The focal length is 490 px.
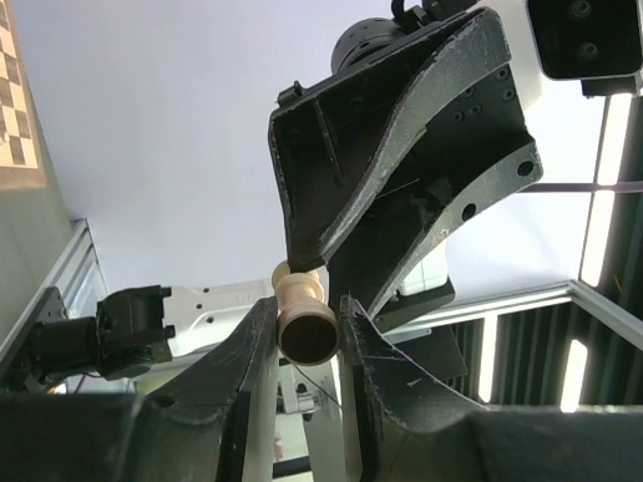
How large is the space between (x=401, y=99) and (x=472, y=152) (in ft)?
0.203

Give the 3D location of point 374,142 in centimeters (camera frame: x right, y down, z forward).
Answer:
(2.0, -3.7, 18.6)

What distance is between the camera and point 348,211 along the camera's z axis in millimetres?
165

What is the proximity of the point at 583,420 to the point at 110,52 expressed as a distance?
2.571 feet

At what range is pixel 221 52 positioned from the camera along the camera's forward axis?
0.725 meters

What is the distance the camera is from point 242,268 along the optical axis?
2.880ft

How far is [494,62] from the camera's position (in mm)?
193

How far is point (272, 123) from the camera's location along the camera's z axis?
208mm

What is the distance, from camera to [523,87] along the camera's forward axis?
0.219m

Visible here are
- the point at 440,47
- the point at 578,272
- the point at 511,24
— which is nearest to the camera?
the point at 440,47

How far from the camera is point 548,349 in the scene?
2834 millimetres

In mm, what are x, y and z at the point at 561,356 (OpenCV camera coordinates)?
(1343, 650, 2747)

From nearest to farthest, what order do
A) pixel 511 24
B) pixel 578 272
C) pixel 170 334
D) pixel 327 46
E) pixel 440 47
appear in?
pixel 440 47 < pixel 511 24 < pixel 170 334 < pixel 327 46 < pixel 578 272

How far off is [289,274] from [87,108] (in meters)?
0.682

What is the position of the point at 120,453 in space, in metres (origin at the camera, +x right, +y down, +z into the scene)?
(-0.013, 0.014, 0.032)

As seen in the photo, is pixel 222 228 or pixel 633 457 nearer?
pixel 633 457

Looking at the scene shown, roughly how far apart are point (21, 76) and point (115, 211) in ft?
0.921

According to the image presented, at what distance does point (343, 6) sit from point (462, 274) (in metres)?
0.548

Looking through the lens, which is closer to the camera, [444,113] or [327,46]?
[444,113]

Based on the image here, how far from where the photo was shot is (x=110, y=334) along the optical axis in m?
0.493

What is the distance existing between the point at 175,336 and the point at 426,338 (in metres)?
0.684

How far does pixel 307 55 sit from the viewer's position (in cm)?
75.5

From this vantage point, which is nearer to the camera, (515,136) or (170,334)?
(515,136)
